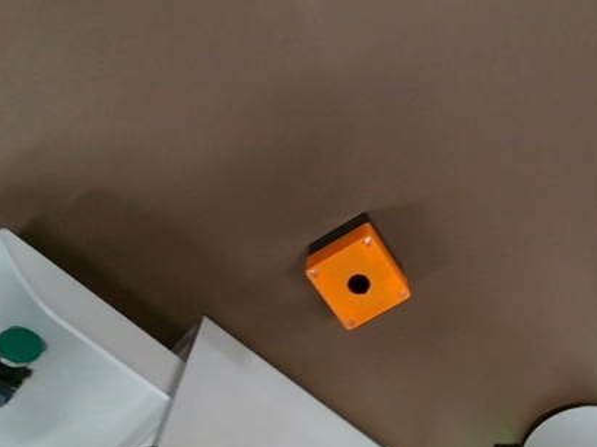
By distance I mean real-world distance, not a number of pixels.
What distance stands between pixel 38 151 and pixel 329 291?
30.9cm

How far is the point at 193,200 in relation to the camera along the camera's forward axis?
1.912 feet

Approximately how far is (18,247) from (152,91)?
18.1 centimetres

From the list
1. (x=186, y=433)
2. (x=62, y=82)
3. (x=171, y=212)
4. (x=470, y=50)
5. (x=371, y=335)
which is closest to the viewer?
(x=186, y=433)

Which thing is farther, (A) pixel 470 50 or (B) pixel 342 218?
(B) pixel 342 218

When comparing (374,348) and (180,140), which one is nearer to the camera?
(180,140)

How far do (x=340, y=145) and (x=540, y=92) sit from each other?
0.197 metres

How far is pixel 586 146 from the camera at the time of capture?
53.3 cm

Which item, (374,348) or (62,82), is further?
(374,348)

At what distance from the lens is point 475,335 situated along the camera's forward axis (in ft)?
2.042

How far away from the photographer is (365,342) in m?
0.634

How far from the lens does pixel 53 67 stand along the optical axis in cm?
54.3

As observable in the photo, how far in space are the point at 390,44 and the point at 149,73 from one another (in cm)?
22.1

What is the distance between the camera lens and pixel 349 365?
0.648 m

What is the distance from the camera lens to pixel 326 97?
1.753 feet

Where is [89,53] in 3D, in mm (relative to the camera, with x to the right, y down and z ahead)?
(-185, -152, 535)

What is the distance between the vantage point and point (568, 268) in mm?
583

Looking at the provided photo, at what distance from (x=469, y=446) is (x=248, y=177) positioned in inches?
17.19

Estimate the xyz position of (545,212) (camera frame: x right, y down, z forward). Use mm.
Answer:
(256, -12, 562)

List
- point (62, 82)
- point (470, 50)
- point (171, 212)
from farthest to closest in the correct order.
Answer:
point (171, 212) → point (62, 82) → point (470, 50)

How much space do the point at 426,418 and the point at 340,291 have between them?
24.6 centimetres

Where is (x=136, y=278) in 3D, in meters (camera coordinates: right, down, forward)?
(-0.170, 0.059, 0.621)

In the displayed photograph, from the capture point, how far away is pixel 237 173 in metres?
0.568
